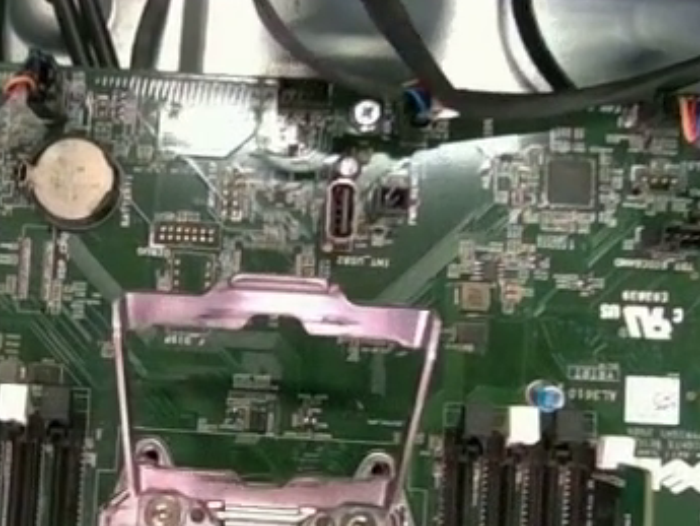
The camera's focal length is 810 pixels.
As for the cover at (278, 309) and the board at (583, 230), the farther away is the board.
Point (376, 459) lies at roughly 19.3 cm from the camera.
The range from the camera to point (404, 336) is 15.3 cm.
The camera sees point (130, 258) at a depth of 19.5 cm.
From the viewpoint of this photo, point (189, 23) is 21.9 cm away.
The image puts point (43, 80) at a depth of 18.3 cm.
